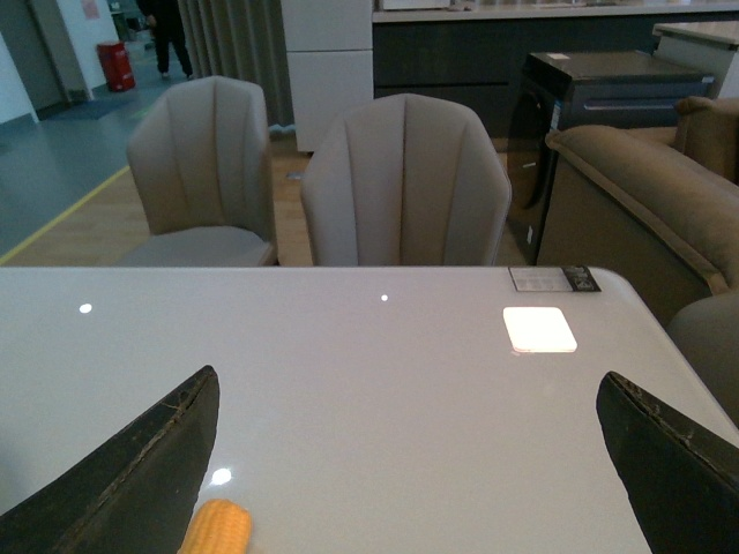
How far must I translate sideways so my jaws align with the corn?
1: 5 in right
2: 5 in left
2

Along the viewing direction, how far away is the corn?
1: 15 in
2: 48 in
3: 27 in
1

